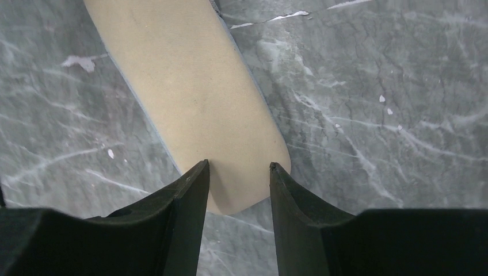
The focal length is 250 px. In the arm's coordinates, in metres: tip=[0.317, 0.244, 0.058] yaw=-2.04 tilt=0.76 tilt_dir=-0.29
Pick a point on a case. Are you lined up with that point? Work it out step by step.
Case: pixel (195, 85)
Where the gripper would land if lowered vertically: (242, 164)
Gap right in the picture ≈ -0.024 m
Gap up in the picture ≈ 0.048 m
Picture right, in the arm's axes = (cos(yaw), sin(yaw)) = (cos(-2.04), sin(-2.04)) = (-0.452, -0.892)
Picture up, in the arm's axes = (-sin(yaw), cos(yaw)) = (0.892, -0.452)
Move = gap right · picture right + gap up · picture up = -0.024 · (-0.452, -0.892) + 0.048 · (0.892, -0.452) = (0.054, 0.000) m
New position = tip + move = (0.317, 0.244) + (0.054, 0.000) = (0.371, 0.244) m
Length of the move = √(0.054² + 0.000²) = 0.054 m
Lined up (within 0.02 m)? 0.054 ≥ 0.02, so no
